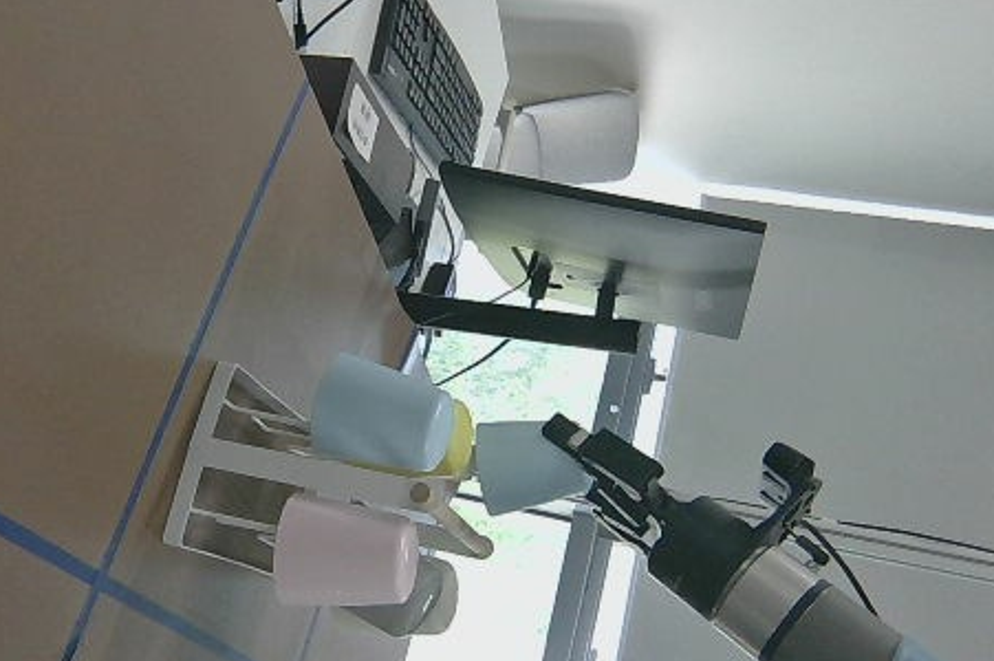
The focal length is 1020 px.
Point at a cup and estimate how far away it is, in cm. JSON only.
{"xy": [342, 554], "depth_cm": 65.9}
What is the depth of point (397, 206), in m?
1.135
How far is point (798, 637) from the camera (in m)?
0.671
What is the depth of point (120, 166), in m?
0.574
